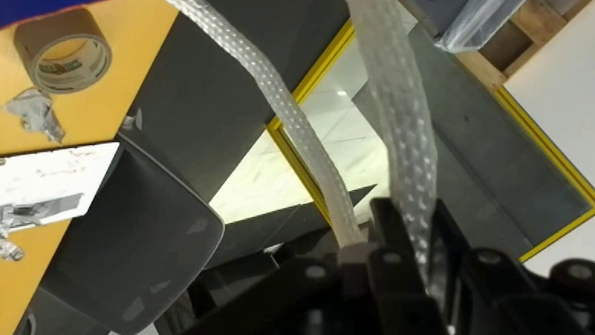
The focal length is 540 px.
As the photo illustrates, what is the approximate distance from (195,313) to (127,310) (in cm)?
409.0

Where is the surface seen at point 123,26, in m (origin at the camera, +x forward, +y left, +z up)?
(0.659, 0.209, 0.170)

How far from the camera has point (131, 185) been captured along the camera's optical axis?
0.928 meters

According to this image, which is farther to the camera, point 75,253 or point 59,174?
point 75,253

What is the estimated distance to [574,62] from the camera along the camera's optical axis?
7.363ft

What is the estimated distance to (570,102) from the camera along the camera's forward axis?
2277 millimetres

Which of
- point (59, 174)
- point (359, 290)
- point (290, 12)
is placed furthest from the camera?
point (290, 12)

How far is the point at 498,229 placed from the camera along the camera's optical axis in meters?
3.452

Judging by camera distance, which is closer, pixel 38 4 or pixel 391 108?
pixel 391 108

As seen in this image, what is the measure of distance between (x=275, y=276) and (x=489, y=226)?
361.4 cm

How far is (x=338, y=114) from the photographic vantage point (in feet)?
13.334

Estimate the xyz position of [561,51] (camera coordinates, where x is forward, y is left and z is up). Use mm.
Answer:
(2270, -1114, 490)

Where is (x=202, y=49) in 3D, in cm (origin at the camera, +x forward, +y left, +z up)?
(248.9, 43.3, 53.9)

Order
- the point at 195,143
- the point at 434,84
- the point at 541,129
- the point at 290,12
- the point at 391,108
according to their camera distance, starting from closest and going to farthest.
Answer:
1. the point at 391,108
2. the point at 541,129
3. the point at 290,12
4. the point at 195,143
5. the point at 434,84

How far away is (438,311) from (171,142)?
3014mm

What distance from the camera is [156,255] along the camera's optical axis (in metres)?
1.006

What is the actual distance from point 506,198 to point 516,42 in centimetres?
131.1

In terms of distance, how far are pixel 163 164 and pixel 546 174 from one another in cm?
286.8

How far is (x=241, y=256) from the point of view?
18.286 ft

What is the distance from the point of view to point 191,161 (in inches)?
130.86

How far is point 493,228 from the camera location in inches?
136.73

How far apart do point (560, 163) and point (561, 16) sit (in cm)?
62.0

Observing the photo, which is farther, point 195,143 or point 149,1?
point 195,143
